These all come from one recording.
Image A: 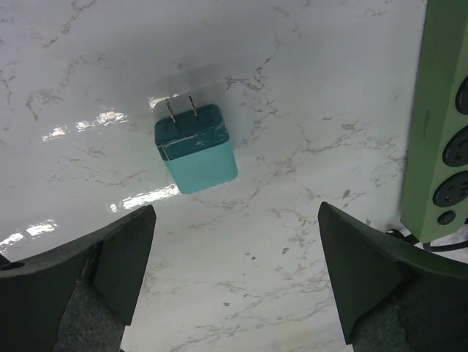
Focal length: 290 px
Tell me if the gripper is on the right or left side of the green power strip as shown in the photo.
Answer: left
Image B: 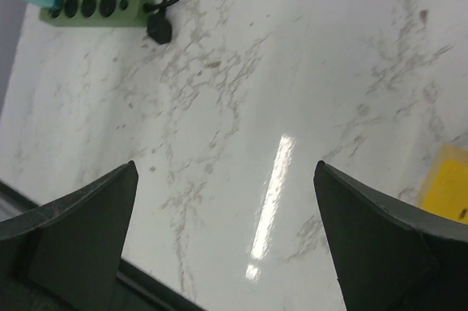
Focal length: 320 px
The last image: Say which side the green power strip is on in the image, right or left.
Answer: left
